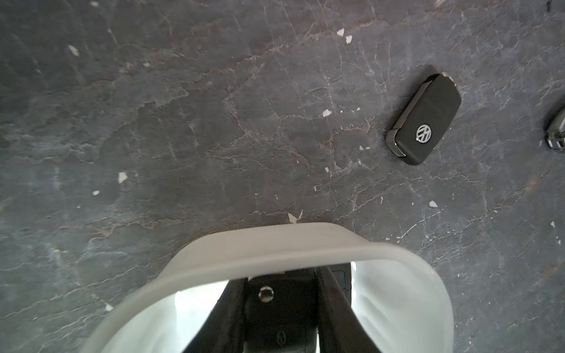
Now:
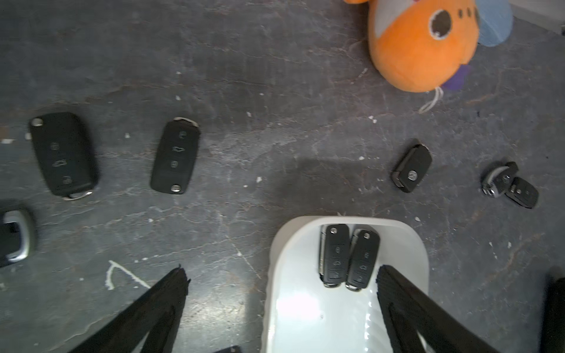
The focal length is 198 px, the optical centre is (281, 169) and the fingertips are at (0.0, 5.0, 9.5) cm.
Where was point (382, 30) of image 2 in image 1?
out of view
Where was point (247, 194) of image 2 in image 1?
[103, 207]
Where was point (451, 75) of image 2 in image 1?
out of view
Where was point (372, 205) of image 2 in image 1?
[351, 192]
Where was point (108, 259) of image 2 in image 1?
out of view
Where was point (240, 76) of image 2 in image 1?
out of view
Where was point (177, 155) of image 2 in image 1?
out of view
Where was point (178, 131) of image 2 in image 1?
out of view
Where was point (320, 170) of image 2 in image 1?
[246, 144]
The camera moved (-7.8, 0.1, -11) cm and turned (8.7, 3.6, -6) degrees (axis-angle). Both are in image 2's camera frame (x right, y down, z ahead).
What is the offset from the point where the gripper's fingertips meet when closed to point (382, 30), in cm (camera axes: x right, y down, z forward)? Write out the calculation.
Match in image 1: out of view, so can't triangulate
Depth by eye: about 20.7 cm
Right of the camera: about 10.5 cm
Down from the camera: about -13.6 cm
Offset = (right, down, depth) - fingertips = (10.5, -13.6, 20.7) - (0.0, 5.0, 9.5) = (10.5, -18.6, 11.2) cm
Would closing now pinch that exact spot? no
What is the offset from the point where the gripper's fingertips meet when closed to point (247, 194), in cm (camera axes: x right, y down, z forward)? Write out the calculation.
Match in image 1: (103, 207)
Lens distortion: small
Corrected for the turn = (103, 207) rotated by (-8.7, -3.6, 6) degrees = (67, 221)
Shift in x = 67 - 247 = -180 px
Pixels from centre = 67 - 281 = -214 px
Depth = (focal length * move right - pixels from centre * move ahead) / shift = (198 * (-7.8) - (-214) * (-11)) / (-180) = (-1544.4 - 2354) / (-180) = -3898.4 / (-180) = 21.7 cm
Right of the camera: about -3.8 cm
Down from the camera: about 2.6 cm
Offset = (right, down, depth) - fingertips = (-3.8, 2.6, 21.7) - (0.0, 5.0, 9.5) = (-3.8, -2.4, 12.2) cm
Would closing now pinch that exact spot? no
